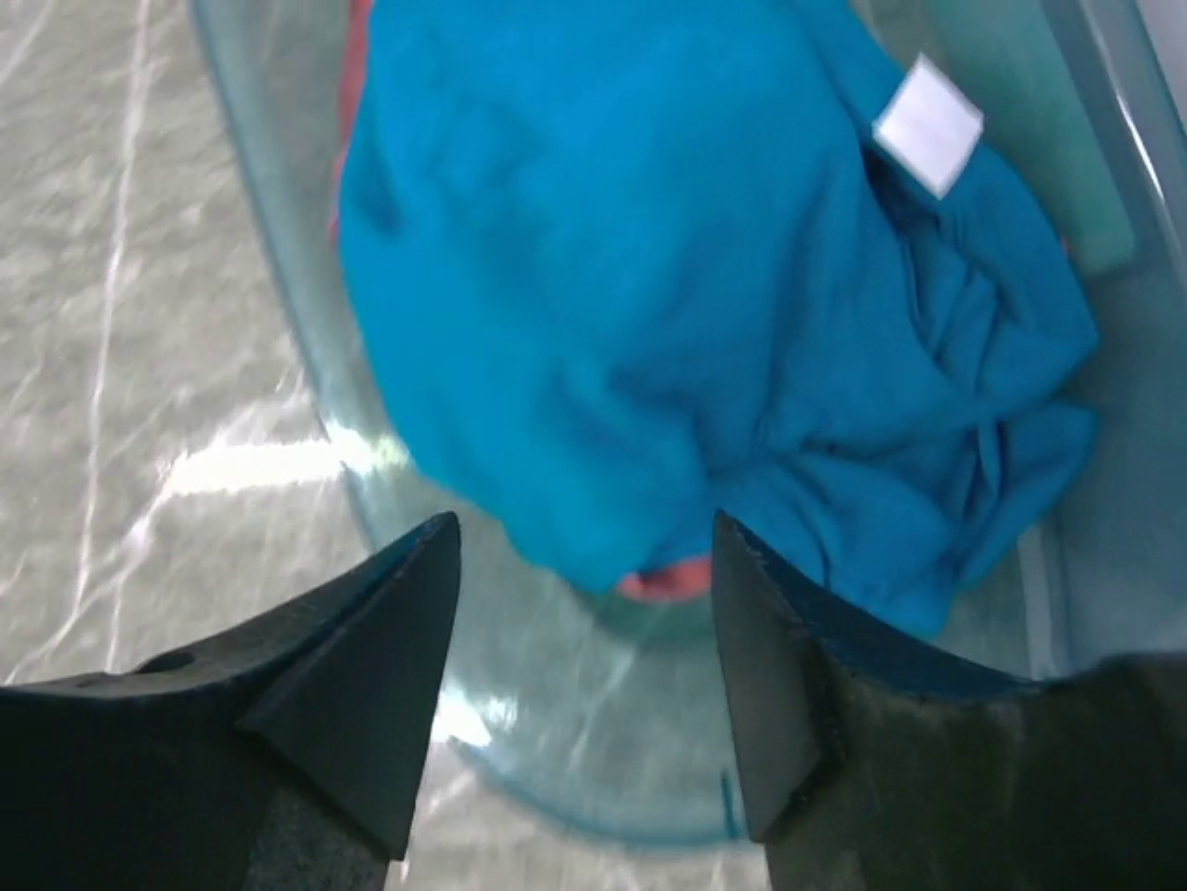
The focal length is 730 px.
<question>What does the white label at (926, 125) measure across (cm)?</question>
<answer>I'd put it at 2.8 cm.</answer>
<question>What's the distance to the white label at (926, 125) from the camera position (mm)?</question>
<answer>Looks like 189 mm.</answer>
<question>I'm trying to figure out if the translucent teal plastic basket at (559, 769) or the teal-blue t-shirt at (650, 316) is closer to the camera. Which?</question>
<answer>The teal-blue t-shirt is closer.</answer>
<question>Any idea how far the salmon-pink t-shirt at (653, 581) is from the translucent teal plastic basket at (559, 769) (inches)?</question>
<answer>3.9 in</answer>
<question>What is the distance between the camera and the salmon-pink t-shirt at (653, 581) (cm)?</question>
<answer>Estimated at 26.7 cm.</answer>
